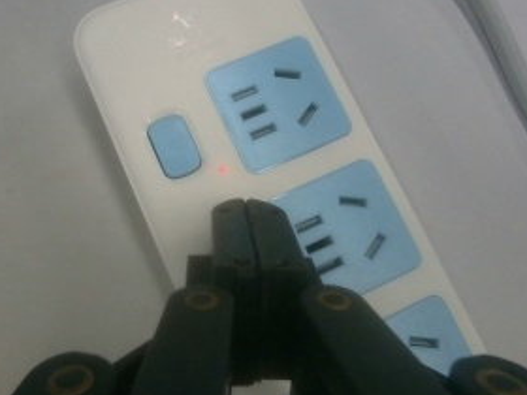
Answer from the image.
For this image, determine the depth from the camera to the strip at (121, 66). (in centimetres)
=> 12.0 cm.
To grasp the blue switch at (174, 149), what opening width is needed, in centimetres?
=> 1.1 cm.
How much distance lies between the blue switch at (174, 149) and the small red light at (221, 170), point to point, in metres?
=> 0.015 m.
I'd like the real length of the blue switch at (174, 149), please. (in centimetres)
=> 1.8 cm.
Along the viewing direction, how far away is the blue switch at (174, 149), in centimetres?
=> 11.6 cm.
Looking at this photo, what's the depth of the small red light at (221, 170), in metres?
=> 0.116 m.
